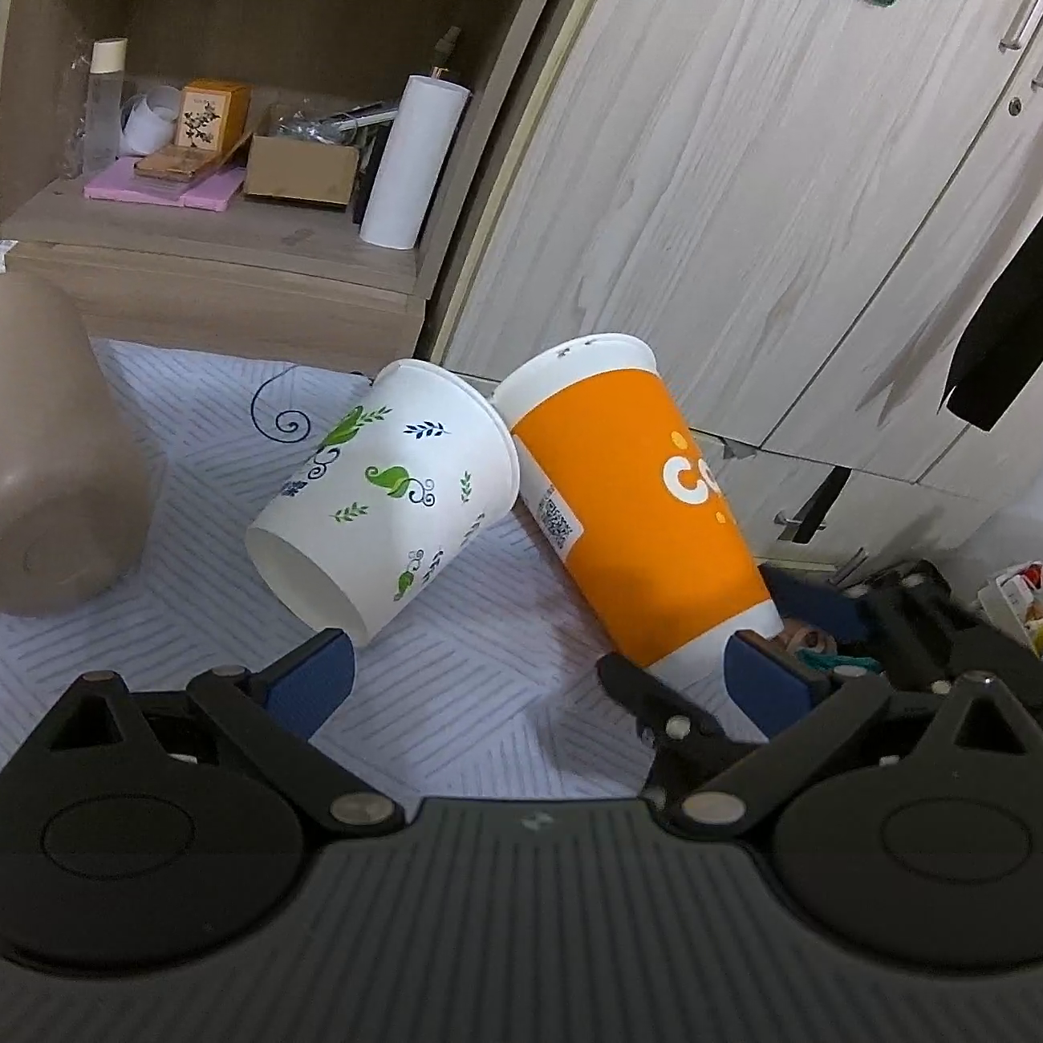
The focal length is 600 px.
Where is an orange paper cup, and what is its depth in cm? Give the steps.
Location: (631, 498)
Edge pixels: (549, 349), (715, 682)
Size in pixels = √((715 − 549)² + (682 − 349)²) = 372 px
Actual size ≈ 14.1 cm
Distance = focal length × actual size / size in pixels = 600 × 14.1 / 372 = 22.7 cm
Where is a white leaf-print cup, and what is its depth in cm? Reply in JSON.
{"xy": [383, 490], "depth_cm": 17.2}
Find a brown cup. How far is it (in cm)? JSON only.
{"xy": [30, 450], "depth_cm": 11.4}
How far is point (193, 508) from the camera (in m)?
0.20
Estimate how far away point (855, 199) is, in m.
0.44
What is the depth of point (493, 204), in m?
0.44
